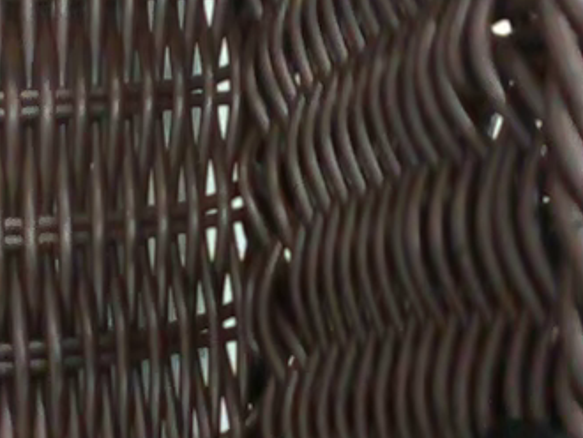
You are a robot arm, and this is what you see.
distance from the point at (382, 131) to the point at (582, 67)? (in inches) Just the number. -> 1.9
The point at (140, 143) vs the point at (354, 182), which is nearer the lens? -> point at (354, 182)
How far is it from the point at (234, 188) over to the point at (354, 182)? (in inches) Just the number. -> 2.1
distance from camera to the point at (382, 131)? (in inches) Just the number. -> 6.7
